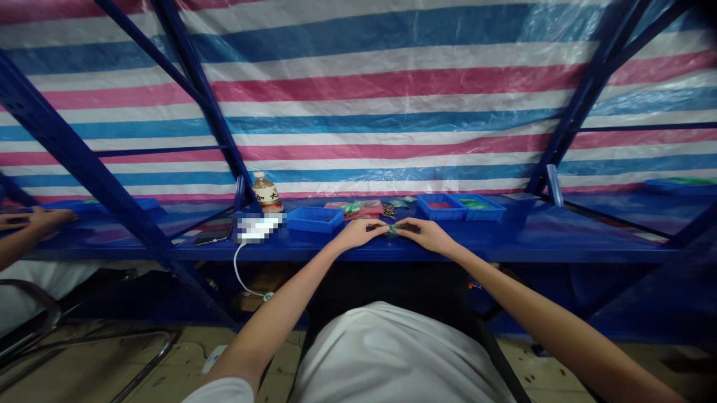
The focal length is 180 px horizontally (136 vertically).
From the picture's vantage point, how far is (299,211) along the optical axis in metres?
0.542

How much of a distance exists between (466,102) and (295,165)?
65.4cm

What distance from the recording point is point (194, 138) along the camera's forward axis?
66.7 cm

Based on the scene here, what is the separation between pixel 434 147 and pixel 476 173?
8.44 inches

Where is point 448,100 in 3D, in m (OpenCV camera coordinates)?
(0.280, -0.419, 0.544)

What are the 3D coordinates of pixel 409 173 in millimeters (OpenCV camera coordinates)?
(220, -162, 740)

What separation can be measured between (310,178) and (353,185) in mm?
193

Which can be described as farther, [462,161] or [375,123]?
[462,161]

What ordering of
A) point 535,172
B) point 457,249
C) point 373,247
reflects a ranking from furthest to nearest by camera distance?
point 535,172 → point 373,247 → point 457,249

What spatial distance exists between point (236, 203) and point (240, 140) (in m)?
0.311

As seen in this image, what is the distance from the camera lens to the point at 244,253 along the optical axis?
0.705 m

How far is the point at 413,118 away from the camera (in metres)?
0.594

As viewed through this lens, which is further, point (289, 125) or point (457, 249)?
point (289, 125)

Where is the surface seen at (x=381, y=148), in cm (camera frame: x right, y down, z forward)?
(9.5, -28.5, 69.8)

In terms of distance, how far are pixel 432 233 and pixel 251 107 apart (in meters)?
0.763

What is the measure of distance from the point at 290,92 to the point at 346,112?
198 mm

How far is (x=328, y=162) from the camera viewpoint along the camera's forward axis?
0.729 metres

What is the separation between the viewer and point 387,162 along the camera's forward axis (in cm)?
73.1

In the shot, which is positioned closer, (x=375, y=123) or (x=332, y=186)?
(x=375, y=123)

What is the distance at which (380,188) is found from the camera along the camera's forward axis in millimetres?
755

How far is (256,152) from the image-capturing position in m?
0.678

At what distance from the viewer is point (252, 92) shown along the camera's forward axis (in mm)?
592

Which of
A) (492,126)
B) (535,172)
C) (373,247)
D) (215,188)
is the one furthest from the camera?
(215,188)
